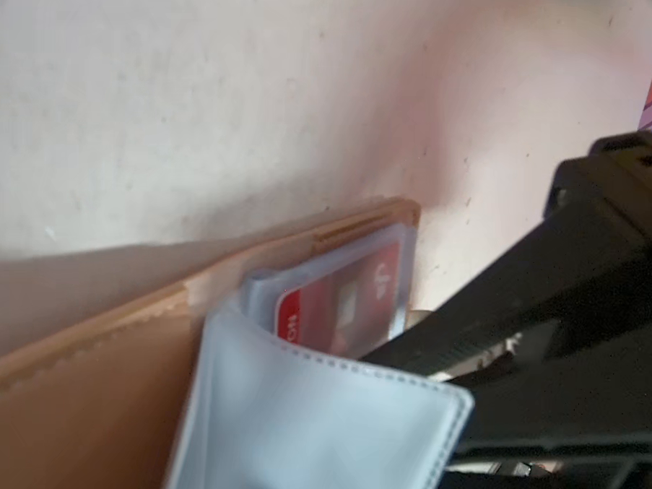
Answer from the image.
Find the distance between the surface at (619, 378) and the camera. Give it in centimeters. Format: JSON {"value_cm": 9.1}
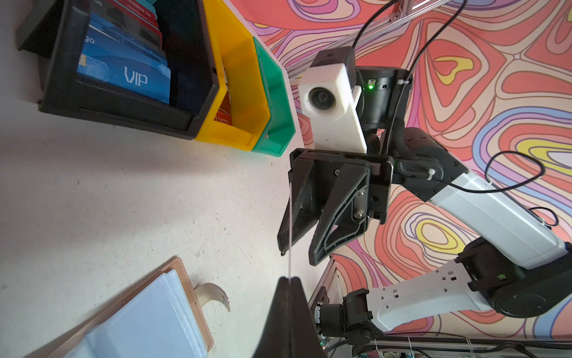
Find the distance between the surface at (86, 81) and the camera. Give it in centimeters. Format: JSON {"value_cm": 13.8}
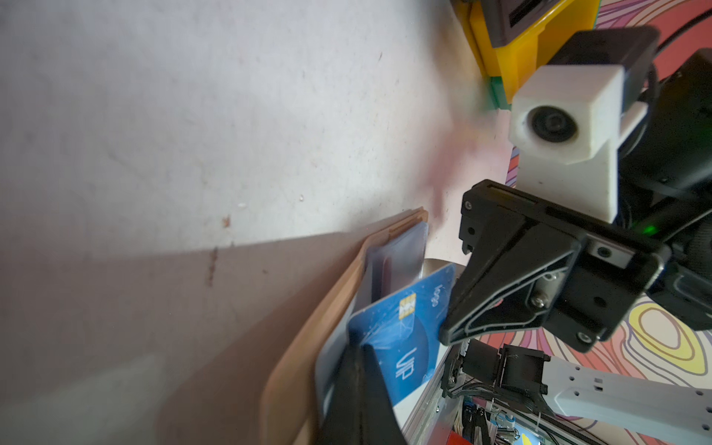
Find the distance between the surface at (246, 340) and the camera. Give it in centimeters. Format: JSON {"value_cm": 7.8}
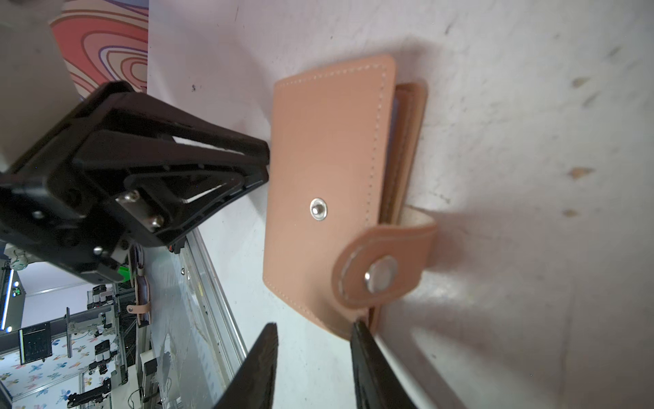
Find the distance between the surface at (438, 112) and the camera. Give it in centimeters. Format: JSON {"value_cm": 7.6}
